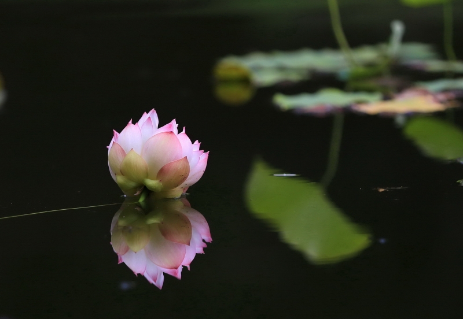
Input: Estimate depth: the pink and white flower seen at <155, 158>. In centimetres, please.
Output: Approx. 114.0 cm.
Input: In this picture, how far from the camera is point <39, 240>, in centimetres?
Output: Approx. 108.3 cm.
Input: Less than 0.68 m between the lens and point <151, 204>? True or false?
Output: False.
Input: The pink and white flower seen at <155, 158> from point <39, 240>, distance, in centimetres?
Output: Approx. 17.6 cm.
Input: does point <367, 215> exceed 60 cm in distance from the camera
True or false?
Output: True.
